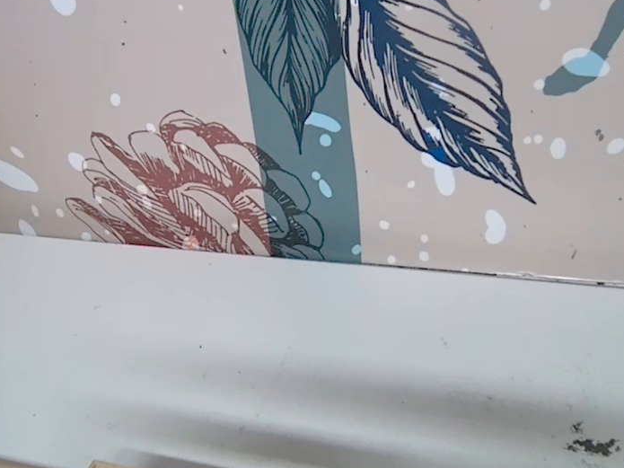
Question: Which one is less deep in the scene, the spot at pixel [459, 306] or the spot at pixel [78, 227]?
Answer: The spot at pixel [459, 306].

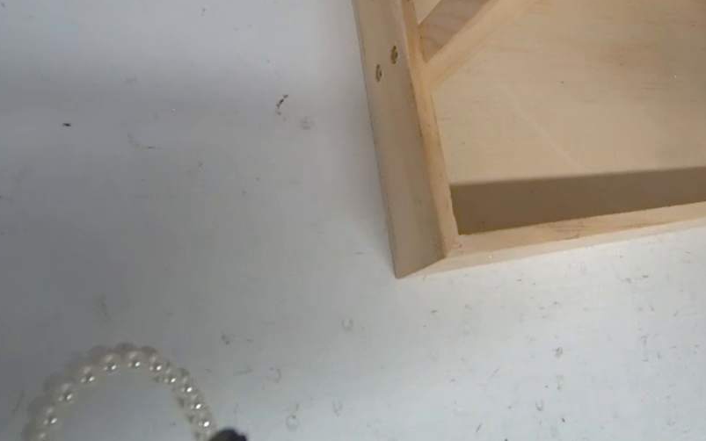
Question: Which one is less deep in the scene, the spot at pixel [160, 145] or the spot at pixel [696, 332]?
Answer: The spot at pixel [160, 145].

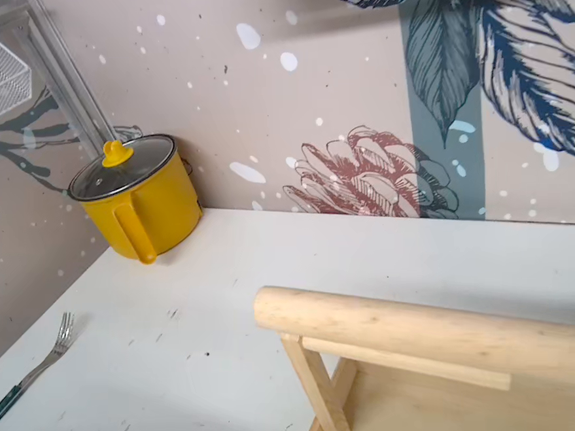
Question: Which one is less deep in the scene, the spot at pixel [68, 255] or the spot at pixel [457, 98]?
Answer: The spot at pixel [457, 98].

